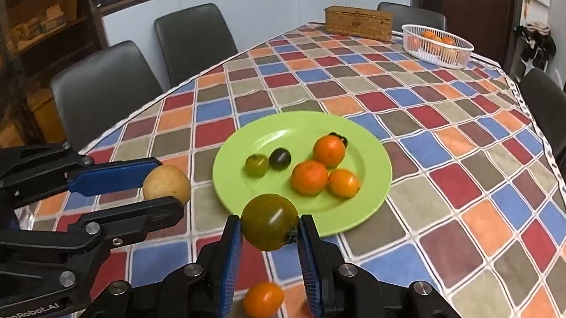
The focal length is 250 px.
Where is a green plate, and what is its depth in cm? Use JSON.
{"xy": [296, 131], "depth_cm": 37.1}
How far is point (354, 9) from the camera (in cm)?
80.0
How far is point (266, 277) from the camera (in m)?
0.22
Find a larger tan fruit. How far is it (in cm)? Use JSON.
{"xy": [166, 179], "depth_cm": 12.9}
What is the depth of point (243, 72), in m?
0.60
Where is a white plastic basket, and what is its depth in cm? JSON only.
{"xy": [447, 55], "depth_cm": 58.6}
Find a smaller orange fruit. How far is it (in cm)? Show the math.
Pixel: (344, 183)
Endpoints: (329, 174), (356, 192)
Span in the image = sqrt((356 - 329)**2 + (192 - 174)**2) = 32 px
Real span ~ 3.6 cm
Depth = focal length * real span / span in the image = 250 * 3.6 / 32 = 28.1 cm
